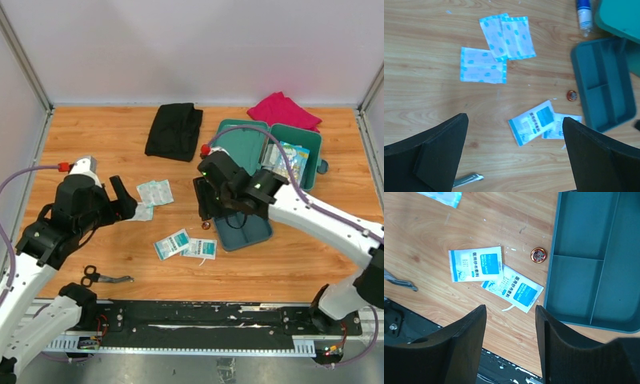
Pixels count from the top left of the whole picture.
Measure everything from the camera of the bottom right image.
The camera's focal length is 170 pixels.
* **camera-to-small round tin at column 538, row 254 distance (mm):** 281
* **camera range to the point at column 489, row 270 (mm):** 308
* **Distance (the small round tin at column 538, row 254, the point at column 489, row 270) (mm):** 92
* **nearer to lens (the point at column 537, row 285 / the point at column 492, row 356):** point at column 537, row 285
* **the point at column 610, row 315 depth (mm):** 283
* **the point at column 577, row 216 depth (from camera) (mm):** 257
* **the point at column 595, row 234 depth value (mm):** 258
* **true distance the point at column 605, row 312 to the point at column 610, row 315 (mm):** 10
